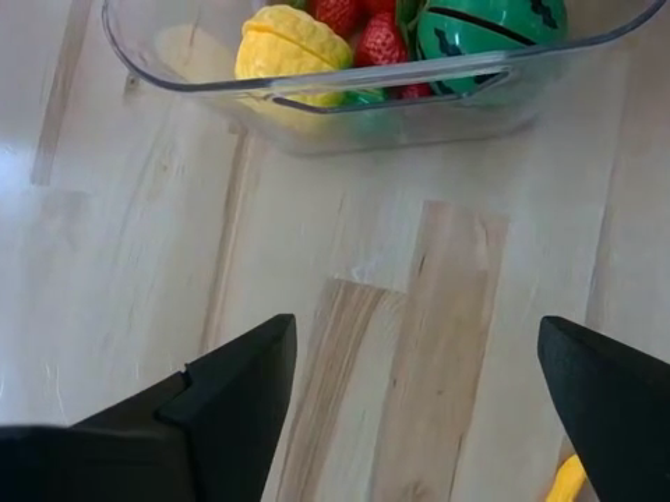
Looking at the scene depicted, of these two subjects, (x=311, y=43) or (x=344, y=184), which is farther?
(x=344, y=184)

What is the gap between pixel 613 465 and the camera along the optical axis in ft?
0.24

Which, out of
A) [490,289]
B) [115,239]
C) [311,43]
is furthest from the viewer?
[115,239]

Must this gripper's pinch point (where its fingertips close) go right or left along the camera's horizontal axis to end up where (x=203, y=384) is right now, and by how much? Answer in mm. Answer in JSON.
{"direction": "left", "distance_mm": 41}

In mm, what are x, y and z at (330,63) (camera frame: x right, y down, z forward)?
(-2, -82, 199)

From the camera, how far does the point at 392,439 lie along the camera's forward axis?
22.3 centimetres

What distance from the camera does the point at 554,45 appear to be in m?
0.17

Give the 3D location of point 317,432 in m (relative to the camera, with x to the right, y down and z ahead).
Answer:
(-0.008, 0.093, 0.230)

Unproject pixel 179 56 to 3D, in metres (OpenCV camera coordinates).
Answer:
(-0.085, -0.108, 0.258)

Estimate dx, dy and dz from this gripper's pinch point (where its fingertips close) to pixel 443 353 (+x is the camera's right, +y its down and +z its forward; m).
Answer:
(0.033, 0.031, 0.112)

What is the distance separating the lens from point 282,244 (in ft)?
0.79

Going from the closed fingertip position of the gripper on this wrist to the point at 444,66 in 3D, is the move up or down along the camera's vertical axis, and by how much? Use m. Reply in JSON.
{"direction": "up", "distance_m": 0.089}

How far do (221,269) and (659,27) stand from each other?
25.5 centimetres

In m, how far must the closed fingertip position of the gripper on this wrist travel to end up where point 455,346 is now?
0.12

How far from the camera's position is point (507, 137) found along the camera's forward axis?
221 mm

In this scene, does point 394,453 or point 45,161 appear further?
point 45,161

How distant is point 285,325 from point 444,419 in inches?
5.89

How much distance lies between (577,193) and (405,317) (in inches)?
4.13

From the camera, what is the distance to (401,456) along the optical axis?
0.22 m

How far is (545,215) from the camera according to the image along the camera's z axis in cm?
21.5

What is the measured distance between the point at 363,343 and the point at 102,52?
21.9 centimetres

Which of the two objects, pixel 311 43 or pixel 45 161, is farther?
pixel 45 161

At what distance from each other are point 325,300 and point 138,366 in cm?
10.8

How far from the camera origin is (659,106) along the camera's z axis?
20.7 cm

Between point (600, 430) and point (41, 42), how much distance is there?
33.0 centimetres

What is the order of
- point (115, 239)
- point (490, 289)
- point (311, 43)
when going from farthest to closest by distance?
point (115, 239) > point (490, 289) > point (311, 43)

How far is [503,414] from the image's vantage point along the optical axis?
21.3cm
